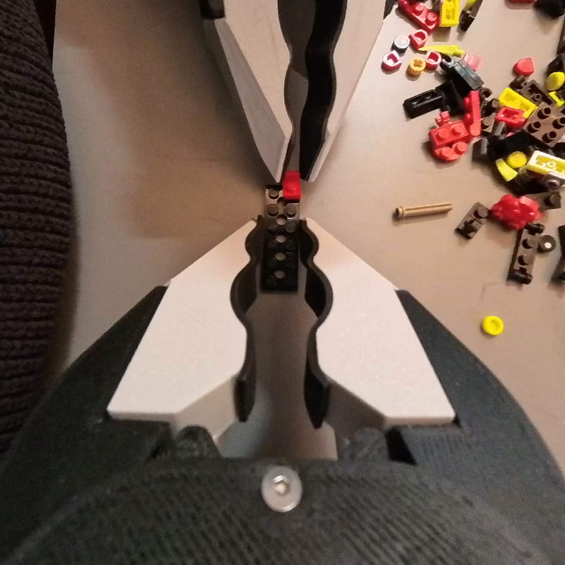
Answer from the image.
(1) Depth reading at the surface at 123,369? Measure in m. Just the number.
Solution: 0.073
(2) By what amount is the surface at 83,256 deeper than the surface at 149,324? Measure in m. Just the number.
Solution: 0.069
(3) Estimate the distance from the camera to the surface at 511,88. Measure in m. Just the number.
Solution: 0.159
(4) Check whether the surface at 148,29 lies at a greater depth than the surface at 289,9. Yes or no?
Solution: yes
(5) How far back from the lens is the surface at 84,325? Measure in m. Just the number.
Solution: 0.151
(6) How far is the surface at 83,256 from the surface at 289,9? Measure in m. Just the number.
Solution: 0.140
